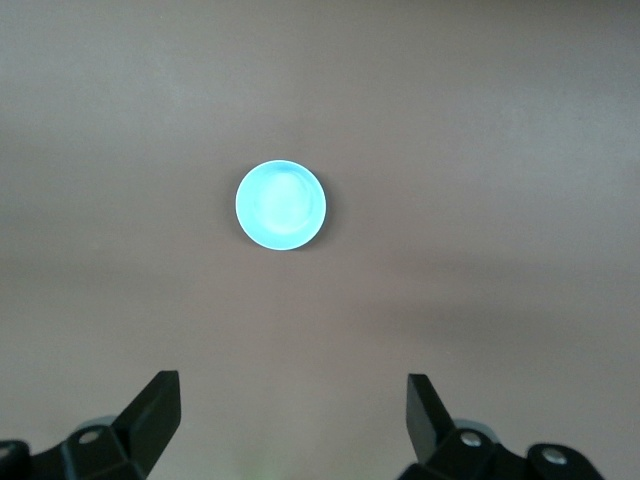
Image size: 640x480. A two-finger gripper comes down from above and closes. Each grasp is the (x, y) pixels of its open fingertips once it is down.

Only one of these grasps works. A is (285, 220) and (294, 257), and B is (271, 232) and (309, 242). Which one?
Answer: A

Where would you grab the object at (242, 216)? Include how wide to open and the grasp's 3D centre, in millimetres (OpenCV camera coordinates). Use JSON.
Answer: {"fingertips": [[293, 210], [294, 260]], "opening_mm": 73, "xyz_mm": [-41, -8, 555]}

